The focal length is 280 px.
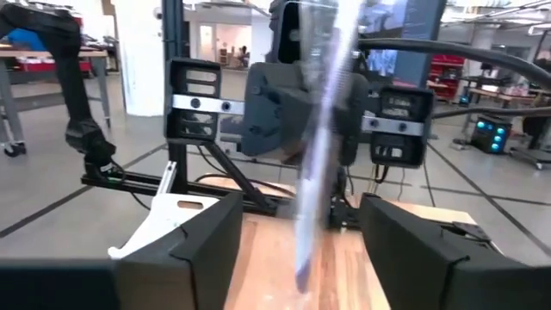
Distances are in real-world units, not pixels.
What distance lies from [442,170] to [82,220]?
3.642 m

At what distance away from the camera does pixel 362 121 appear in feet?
0.598

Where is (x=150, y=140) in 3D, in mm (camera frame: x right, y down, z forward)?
(-1552, -184, 3450)

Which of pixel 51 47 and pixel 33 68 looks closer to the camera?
pixel 51 47

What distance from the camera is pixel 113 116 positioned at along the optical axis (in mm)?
4248

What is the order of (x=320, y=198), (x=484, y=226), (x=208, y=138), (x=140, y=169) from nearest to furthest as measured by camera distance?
(x=320, y=198)
(x=208, y=138)
(x=484, y=226)
(x=140, y=169)

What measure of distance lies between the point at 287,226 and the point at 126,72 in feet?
13.659

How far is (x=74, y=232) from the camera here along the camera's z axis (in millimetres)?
1790

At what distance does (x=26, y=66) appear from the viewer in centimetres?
297.5

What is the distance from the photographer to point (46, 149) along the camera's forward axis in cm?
294.0

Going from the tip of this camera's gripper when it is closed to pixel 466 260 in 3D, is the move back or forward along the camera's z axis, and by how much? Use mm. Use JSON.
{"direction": "back", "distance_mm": 52}

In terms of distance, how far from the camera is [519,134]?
417.9 cm

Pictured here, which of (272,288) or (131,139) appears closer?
(272,288)

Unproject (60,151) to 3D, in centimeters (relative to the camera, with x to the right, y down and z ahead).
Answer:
(-225.3, -3.8, 290.3)

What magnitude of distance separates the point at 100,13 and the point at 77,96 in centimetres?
514.9

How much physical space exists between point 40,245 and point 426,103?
2183 millimetres

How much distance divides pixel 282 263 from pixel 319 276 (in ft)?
0.238

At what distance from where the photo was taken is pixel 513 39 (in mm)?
4520

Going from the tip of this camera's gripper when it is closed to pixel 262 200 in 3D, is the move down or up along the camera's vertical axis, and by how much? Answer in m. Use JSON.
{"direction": "down", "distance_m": 0.089}

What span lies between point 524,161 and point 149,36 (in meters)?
5.497

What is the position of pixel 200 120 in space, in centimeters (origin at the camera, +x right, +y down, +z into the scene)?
(-5.2, -2.4, 19.3)

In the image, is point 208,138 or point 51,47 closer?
point 208,138

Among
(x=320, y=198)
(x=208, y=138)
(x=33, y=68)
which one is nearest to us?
(x=320, y=198)

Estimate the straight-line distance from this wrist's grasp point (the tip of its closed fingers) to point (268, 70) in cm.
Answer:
9.7

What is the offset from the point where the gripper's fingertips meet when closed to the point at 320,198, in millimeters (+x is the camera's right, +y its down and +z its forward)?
(9, 0, 14)

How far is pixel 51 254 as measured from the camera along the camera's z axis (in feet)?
5.260

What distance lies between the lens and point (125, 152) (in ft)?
9.934
